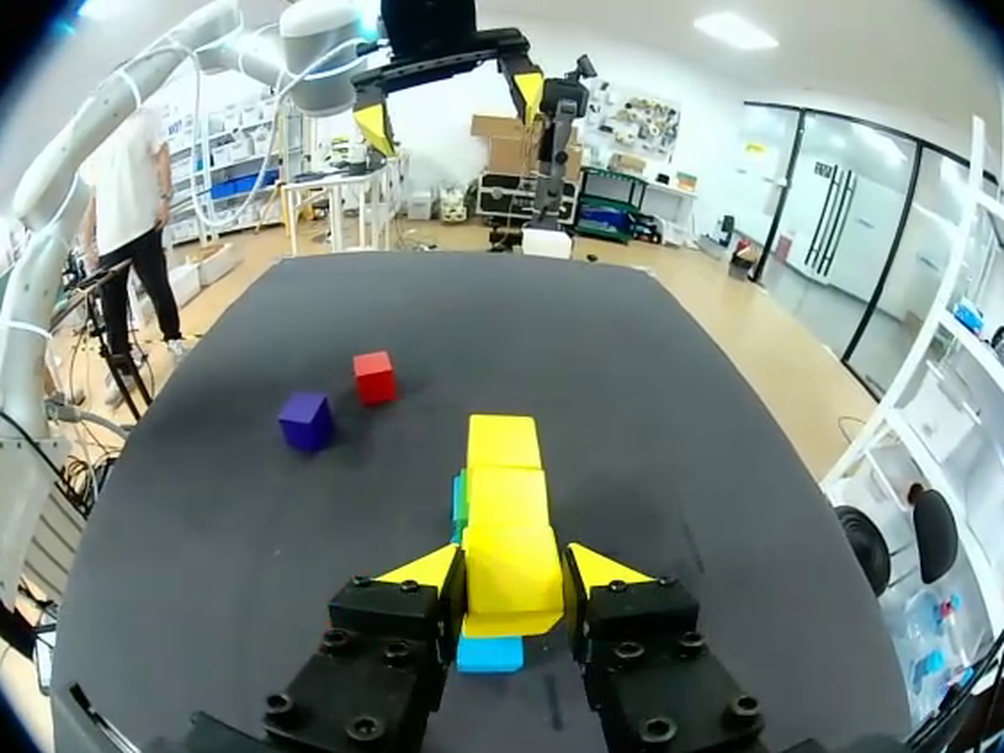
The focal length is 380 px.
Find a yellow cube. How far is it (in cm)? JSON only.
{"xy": [502, 442], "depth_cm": 16.2}
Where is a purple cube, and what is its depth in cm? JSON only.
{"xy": [308, 426], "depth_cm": 23.3}
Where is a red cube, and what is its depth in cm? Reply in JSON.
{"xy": [371, 367], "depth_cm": 28.5}
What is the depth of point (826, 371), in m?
2.239
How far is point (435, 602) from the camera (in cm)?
7.1
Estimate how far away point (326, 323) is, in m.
0.379
